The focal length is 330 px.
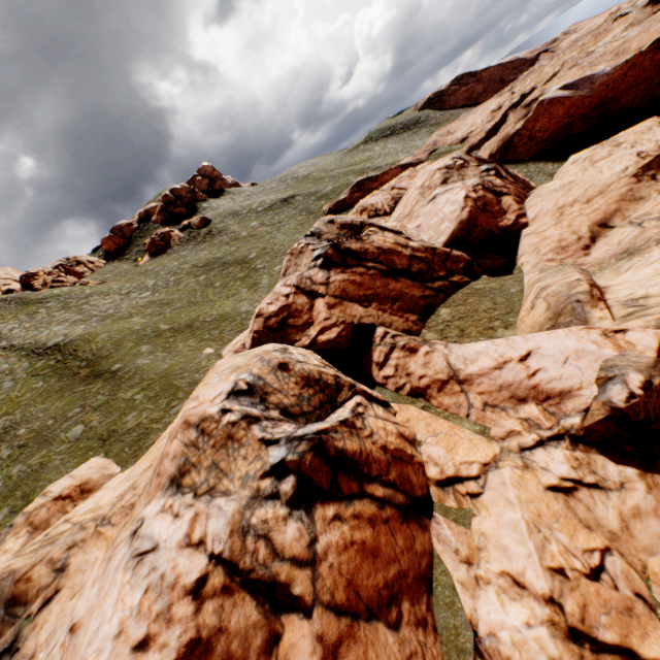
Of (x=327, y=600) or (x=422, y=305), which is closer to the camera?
(x=327, y=600)

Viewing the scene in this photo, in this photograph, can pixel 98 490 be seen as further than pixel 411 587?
Yes

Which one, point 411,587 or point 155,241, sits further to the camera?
point 155,241

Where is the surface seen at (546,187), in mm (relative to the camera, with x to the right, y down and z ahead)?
(17564, -11612, 26828)

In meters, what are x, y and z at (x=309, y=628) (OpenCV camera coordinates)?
(-0.49, 7.32, 8.09)

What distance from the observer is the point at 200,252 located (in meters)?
51.7

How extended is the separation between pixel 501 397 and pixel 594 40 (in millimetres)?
71022

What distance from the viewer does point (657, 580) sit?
9.27 m

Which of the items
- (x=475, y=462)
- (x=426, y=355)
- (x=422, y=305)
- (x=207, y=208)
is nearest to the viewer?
(x=475, y=462)

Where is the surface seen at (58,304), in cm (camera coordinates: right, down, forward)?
(-3636, -338, 4416)

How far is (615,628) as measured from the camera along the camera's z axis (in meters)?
8.39

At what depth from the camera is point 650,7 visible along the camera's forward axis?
4525cm

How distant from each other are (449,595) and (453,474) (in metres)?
3.94

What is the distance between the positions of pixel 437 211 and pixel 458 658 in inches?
1073

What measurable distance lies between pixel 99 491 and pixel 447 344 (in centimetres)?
2063

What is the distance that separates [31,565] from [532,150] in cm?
5311

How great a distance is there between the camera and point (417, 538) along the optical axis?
1148 centimetres

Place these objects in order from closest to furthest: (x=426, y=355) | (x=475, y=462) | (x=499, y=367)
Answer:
(x=475, y=462), (x=499, y=367), (x=426, y=355)

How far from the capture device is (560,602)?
8719mm

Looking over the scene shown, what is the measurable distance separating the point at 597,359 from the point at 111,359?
114 feet

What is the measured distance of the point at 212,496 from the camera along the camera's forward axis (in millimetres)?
10211

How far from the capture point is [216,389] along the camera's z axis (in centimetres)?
1412

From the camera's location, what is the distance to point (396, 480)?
12.3m
